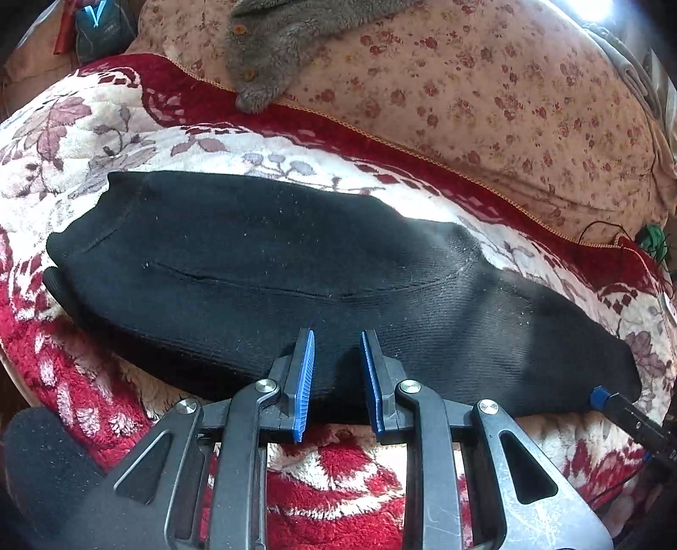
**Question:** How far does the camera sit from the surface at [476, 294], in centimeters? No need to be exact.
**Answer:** 15

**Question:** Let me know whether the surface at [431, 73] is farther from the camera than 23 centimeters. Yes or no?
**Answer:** yes

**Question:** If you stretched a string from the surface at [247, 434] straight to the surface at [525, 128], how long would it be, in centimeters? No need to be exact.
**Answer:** 55

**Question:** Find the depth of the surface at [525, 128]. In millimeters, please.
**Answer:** 322

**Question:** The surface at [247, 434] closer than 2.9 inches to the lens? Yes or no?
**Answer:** yes

